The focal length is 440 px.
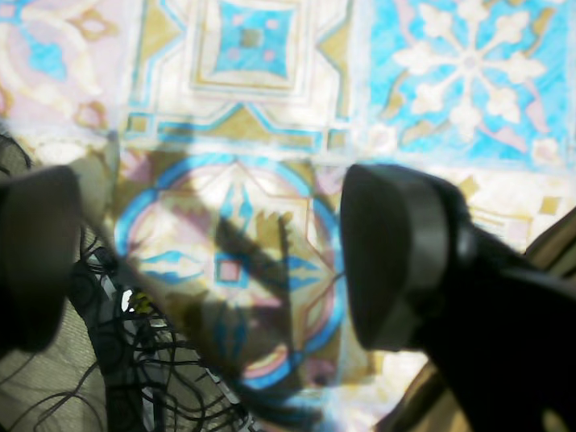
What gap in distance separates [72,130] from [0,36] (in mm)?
45

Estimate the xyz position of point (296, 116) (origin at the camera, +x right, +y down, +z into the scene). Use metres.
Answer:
(0.002, -0.039, 0.173)

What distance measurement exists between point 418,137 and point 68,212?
139 millimetres

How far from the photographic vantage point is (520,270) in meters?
0.07

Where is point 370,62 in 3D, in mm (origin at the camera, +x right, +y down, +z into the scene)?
(32, -61, 182)

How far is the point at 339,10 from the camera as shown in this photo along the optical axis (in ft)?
0.59

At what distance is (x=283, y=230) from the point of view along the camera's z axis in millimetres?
167

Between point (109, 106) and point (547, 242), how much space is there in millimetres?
180

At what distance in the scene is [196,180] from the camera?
0.16m

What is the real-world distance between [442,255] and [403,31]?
14.1 cm

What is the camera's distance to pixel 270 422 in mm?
159

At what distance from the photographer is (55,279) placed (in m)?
0.09

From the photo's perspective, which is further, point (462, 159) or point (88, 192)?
point (462, 159)

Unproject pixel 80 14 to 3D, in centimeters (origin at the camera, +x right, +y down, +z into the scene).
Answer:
(-7.8, -7.6, 15.6)

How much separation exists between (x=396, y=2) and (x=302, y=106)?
6.0 cm

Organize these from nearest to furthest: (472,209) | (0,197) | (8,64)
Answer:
(0,197)
(8,64)
(472,209)

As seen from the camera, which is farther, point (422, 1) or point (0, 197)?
point (422, 1)

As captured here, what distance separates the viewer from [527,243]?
0.621ft

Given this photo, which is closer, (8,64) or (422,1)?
(8,64)

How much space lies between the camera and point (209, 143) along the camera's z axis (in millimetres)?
164

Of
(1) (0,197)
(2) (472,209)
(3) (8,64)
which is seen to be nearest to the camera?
(1) (0,197)

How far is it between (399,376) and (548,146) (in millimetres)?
113

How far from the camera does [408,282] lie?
0.07 metres
